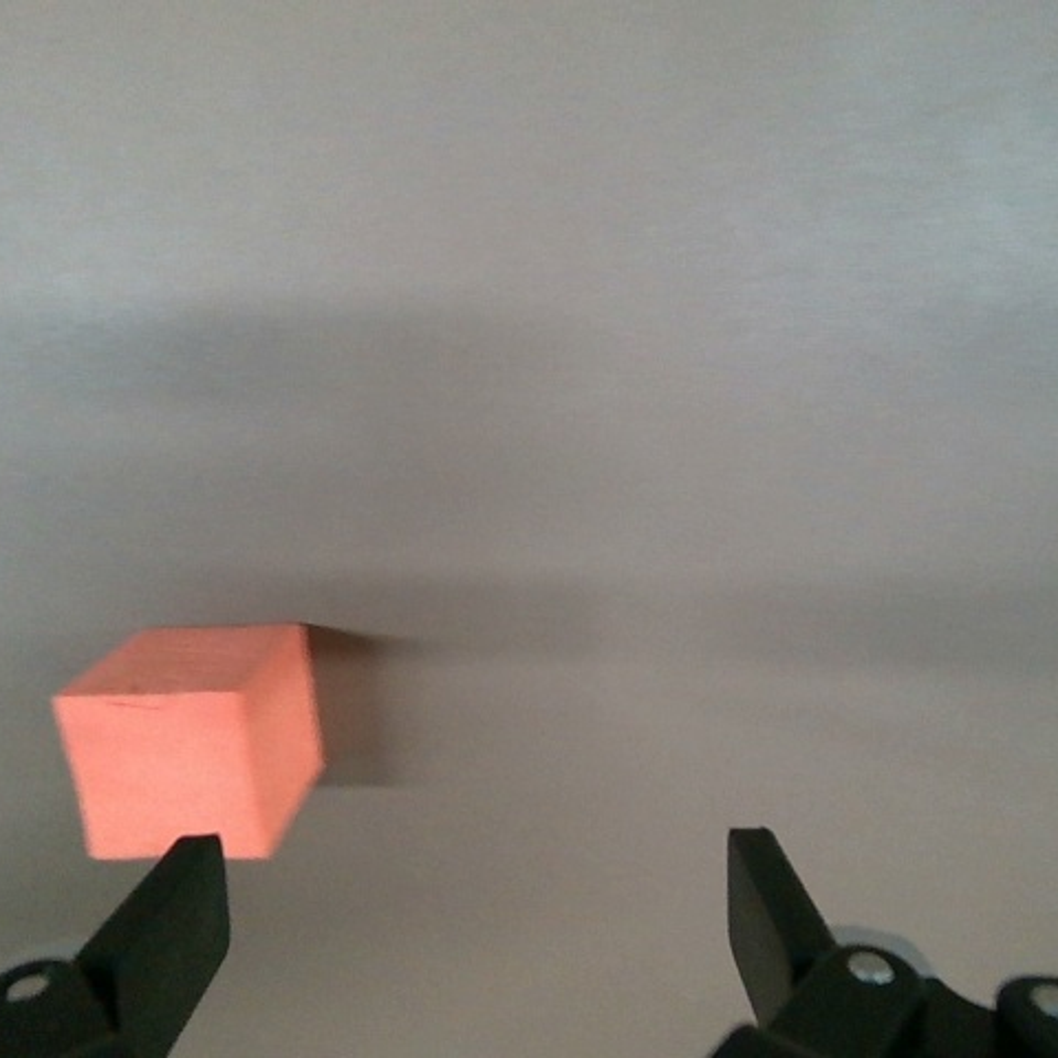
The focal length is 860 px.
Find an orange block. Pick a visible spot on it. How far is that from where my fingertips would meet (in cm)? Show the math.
Where the fingertips would meet: pixel (478, 843), depth ≈ 16.4 cm
Orange block: pixel (188, 728), depth ≈ 25.1 cm
Ahead = object depth - fingertip depth = 25.1 - 16.4 = 8.7 cm
Right of the fingertips ≈ -9.1 cm
Down from the fingertips ≈ -0.2 cm
Distance = √(ahead² + right² + down²) = √(8.7² + (-9.1)² + (-0.2)²) = 12.6 cm
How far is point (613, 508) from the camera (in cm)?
29.0
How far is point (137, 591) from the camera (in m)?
0.304
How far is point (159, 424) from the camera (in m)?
0.287
